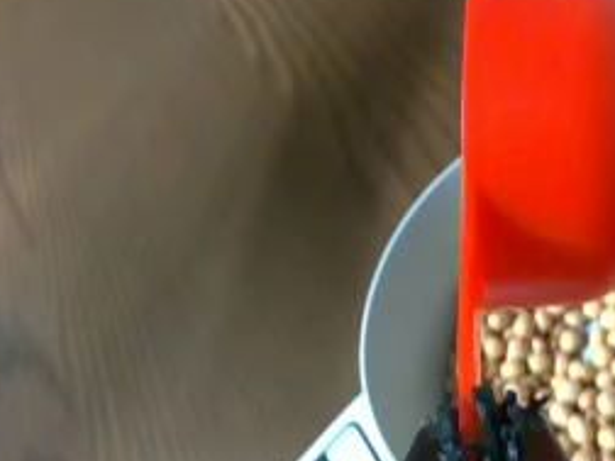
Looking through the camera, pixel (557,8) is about 4.5 inches away.
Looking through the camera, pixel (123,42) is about 24.3 inches away.
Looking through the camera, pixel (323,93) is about 17.2 inches away.
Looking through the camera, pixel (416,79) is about 15.6 inches away.
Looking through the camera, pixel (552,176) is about 4.3 inches away.
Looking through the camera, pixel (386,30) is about 17.0 inches away.
